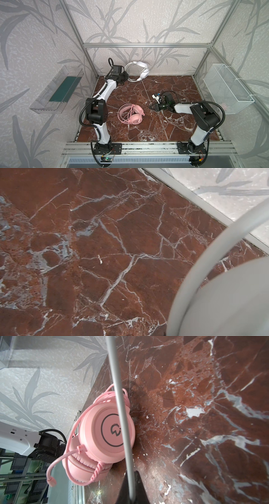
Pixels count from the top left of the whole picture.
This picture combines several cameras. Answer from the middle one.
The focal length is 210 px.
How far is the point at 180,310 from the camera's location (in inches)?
3.36

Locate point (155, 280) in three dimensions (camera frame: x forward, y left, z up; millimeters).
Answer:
(344, -37, -42)

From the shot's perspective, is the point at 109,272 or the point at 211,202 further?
the point at 211,202

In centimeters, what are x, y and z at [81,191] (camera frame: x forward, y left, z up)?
(29.7, 7.0, 7.9)

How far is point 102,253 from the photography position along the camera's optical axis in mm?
305

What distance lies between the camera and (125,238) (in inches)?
12.74

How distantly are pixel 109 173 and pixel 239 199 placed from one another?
27.5 cm

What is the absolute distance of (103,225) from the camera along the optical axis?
0.308m

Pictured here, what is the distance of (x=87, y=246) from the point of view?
297 mm

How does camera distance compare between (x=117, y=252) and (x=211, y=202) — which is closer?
(x=117, y=252)

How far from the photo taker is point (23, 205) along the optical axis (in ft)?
0.872

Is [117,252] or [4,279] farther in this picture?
[117,252]

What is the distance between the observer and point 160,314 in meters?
0.343

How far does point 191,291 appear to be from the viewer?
8.1cm

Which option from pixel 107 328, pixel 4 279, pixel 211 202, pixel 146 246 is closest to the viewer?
pixel 4 279

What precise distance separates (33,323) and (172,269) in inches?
8.22

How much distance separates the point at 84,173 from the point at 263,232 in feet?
1.533

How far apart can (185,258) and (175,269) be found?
30mm

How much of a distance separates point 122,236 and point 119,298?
0.084 meters

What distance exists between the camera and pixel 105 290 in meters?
0.304

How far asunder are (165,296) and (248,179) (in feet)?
0.826

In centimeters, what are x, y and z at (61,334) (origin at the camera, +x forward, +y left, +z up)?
(27.7, 8.4, -9.0)

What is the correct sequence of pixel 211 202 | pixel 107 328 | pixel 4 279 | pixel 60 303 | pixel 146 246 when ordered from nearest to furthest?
pixel 4 279 < pixel 60 303 < pixel 107 328 < pixel 146 246 < pixel 211 202
